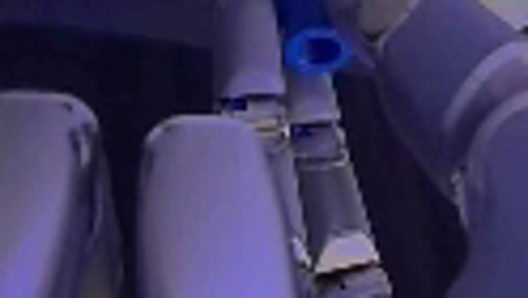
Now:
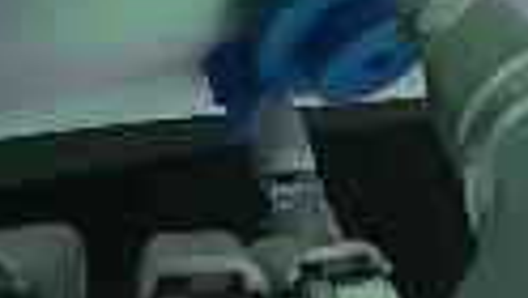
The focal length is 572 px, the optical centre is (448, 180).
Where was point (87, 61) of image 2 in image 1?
out of view
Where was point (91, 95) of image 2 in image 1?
out of view
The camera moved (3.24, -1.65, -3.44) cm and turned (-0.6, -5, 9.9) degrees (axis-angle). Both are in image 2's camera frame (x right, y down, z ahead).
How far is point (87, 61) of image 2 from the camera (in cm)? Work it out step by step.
In image 1: out of view, so can't triangulate
Estimated depth: about 12.9 cm
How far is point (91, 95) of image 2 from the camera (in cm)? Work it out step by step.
In image 1: out of view, so can't triangulate
Estimated depth: about 14.4 cm
